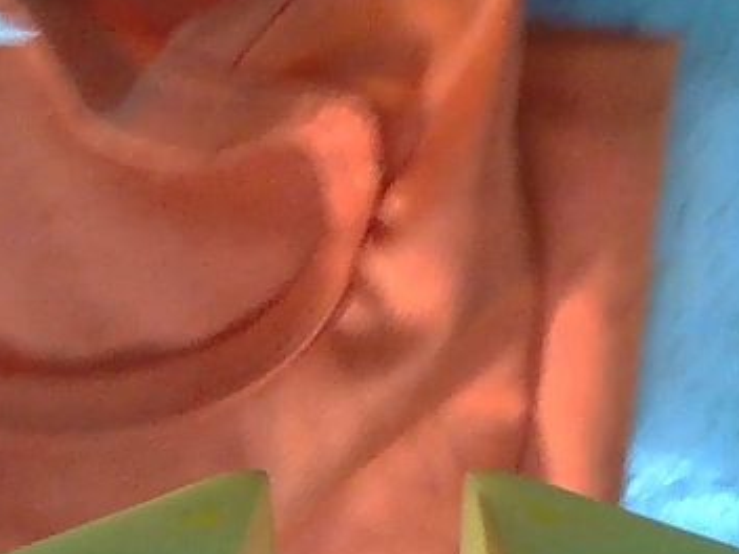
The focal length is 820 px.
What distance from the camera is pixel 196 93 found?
0.112 meters

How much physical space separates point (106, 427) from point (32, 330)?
1.24 inches

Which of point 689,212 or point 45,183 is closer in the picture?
point 689,212

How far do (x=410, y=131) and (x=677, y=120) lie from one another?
5.0 centimetres

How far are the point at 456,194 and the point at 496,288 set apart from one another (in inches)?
0.80

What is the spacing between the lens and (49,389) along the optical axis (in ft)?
0.583

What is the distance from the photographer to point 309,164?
146 millimetres

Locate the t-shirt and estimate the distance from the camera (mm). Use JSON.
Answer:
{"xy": [97, 221], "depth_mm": 170}

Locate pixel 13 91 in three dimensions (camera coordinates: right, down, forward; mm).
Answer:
(-75, -39, 169)

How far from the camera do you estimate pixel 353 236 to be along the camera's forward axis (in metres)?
0.142

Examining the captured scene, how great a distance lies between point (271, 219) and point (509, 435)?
0.062 meters

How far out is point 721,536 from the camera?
0.164 metres

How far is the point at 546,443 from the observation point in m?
0.160

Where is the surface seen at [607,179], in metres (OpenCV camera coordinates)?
(0.040, -0.016, 0.137)

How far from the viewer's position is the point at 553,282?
5.69 inches

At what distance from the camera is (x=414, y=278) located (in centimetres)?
13.5

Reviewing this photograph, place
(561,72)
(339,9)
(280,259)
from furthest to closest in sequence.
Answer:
(280,259)
(561,72)
(339,9)

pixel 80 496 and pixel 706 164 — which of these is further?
pixel 80 496
